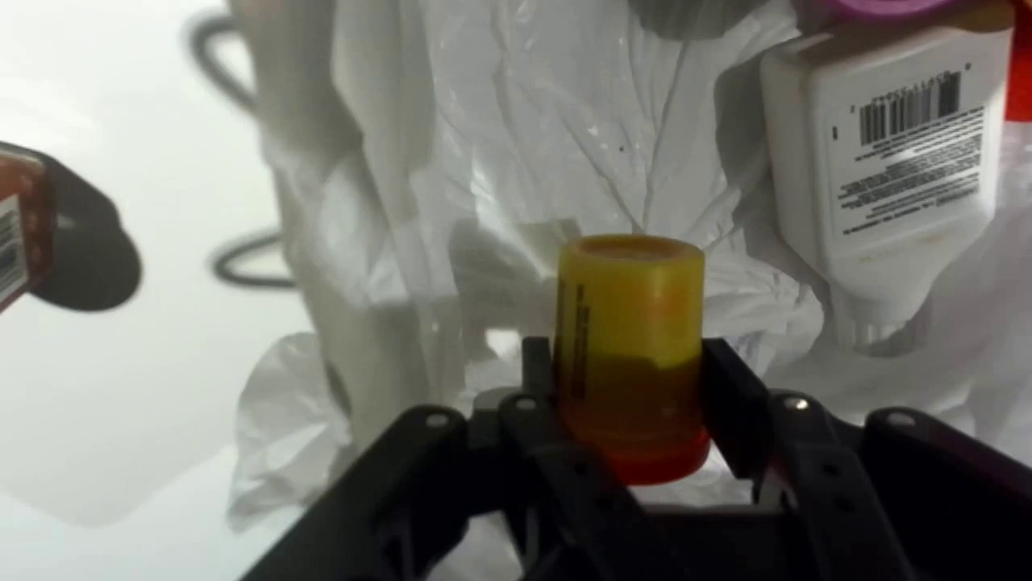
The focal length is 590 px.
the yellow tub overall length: 6.2 cm
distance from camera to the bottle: 16.3 cm
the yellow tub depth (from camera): 13.6 cm
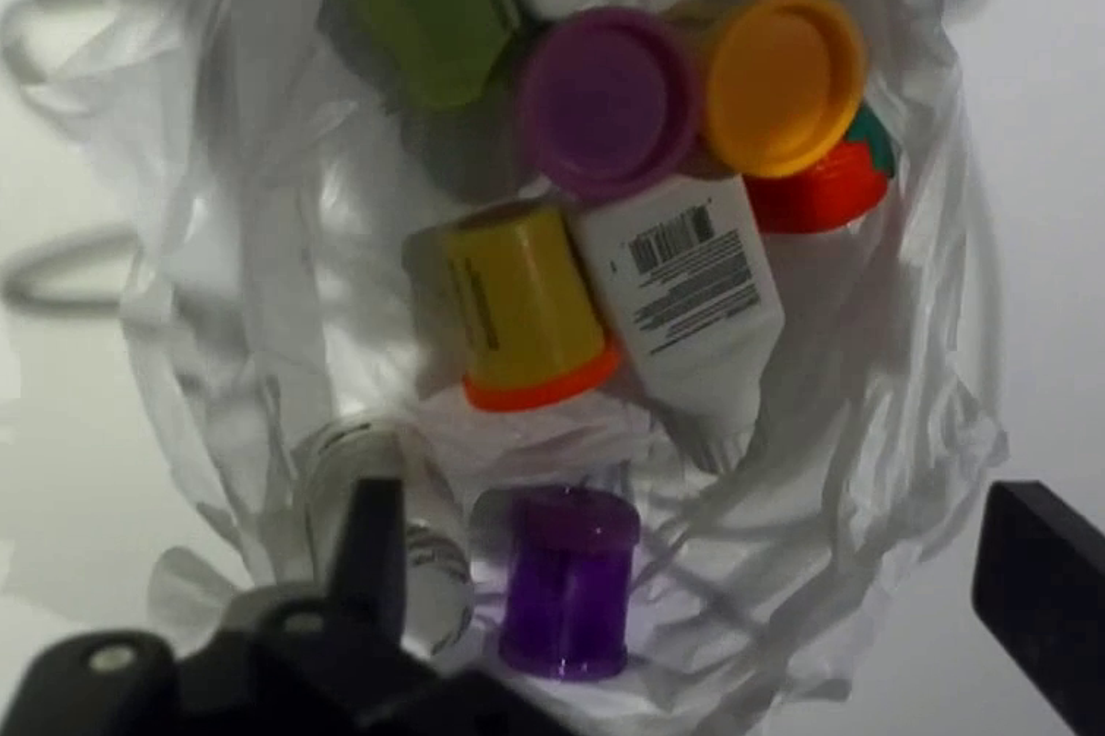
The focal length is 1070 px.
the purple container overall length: 6.5 cm
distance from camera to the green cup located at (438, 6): 28.2 cm
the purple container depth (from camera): 36.3 cm
